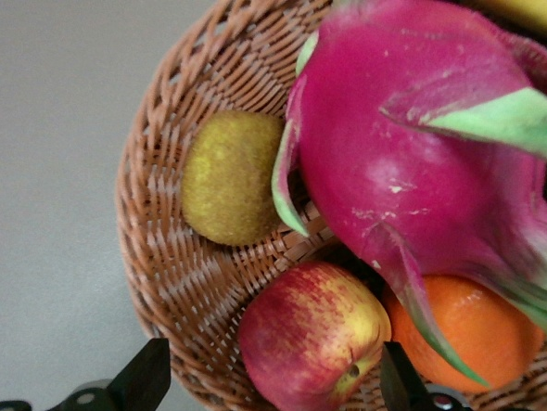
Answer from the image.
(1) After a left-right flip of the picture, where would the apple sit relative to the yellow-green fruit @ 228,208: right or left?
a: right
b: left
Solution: b
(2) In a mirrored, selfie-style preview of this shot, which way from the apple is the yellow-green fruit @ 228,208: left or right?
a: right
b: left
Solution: a
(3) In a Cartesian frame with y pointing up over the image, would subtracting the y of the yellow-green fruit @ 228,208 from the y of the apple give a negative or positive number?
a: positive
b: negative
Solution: b
